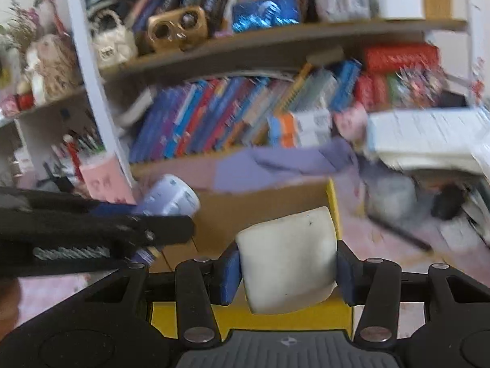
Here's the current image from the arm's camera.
> The white squashy block at pixel (288, 253) — how wide is it in reality?
Best guess: 0.04 m.
> Work out how far the white squashy block at pixel (288, 253) is from the camera's viewpoint.
Close to 0.13 m.
